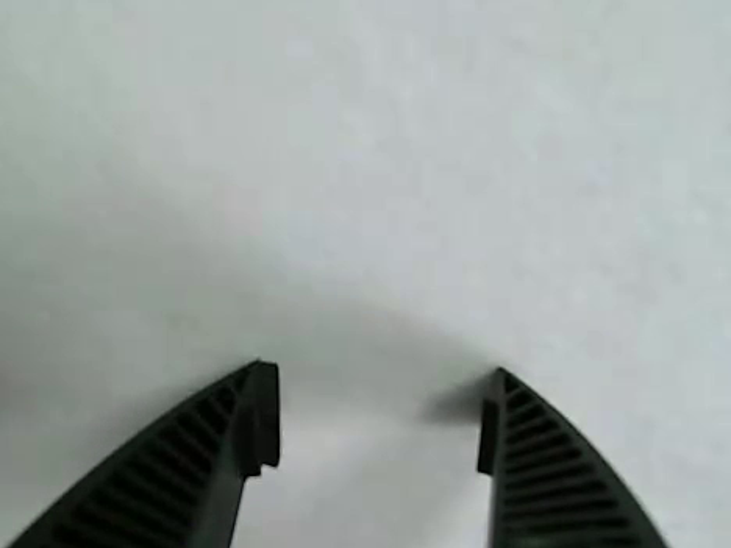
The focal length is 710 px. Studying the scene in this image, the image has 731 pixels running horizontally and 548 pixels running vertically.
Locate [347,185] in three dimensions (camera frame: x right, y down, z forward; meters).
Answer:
(-0.003, -0.016, 0.127)

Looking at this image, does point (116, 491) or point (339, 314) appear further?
point (339, 314)

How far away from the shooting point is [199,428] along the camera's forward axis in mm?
111

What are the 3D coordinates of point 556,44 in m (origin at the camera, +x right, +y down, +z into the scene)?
(0.031, -0.037, 0.120)

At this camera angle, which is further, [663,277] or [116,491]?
[663,277]

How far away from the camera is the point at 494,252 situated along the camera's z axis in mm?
135

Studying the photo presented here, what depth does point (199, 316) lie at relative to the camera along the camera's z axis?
0.136 metres

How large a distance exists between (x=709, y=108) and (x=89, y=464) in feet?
0.454

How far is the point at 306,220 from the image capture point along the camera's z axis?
0.129 metres

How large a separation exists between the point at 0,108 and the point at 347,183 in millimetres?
61

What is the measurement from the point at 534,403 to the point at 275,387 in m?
0.048

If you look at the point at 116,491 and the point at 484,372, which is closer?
the point at 116,491

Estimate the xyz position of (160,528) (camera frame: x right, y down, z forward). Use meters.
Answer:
(-0.026, 0.033, 0.089)

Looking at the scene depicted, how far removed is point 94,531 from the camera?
0.283 ft

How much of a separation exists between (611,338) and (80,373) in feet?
0.347

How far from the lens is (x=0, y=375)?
13.8cm

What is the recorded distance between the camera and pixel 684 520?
16.7cm

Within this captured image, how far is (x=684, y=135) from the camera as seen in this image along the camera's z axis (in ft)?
0.425

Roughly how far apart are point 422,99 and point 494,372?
0.056 meters

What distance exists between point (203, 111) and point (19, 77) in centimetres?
3.1

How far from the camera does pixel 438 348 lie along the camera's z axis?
14.4 centimetres
